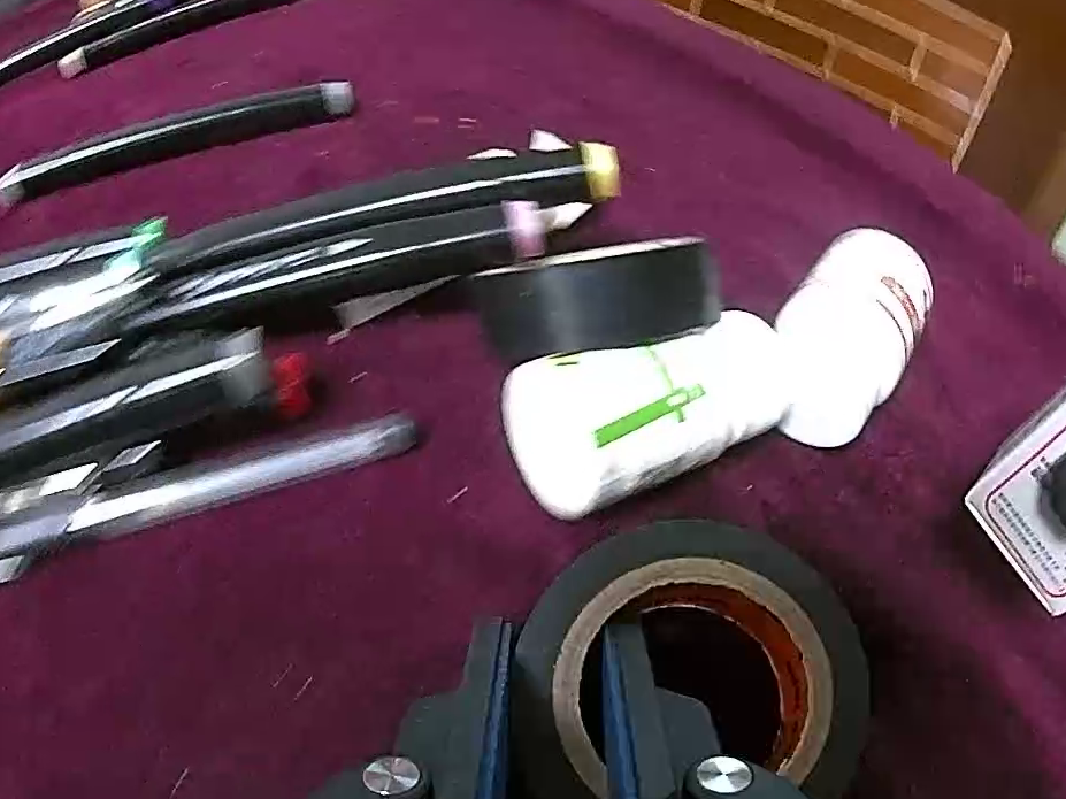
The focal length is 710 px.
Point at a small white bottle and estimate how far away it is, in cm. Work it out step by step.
Pixel: (599, 425)
Endpoints: (632, 347), (667, 479)
Size in the image = sqrt((667 - 632)^2 + (479 - 347)^2) = 137 px
Actual size ≈ 2.9 cm
Distance = focal length * actual size / size in the image = 710 * 2.9 / 137 = 15.0 cm
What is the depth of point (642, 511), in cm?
16.3
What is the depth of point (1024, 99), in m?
0.56
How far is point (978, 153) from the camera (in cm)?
64.3
